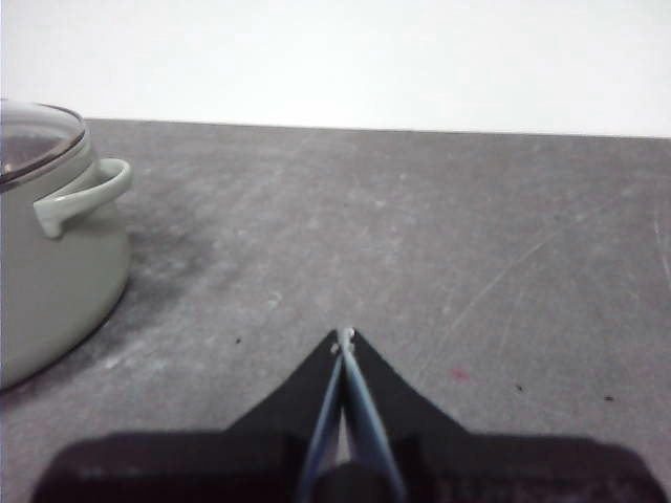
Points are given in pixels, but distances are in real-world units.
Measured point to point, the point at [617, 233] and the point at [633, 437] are 25 cm apart.
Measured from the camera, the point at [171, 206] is 55 cm away.
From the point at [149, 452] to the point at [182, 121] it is 87 cm.
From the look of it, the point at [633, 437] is 27 cm from the camera.
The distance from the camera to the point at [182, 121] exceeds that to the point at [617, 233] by 39 cm.
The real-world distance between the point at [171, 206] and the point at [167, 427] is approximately 32 cm.
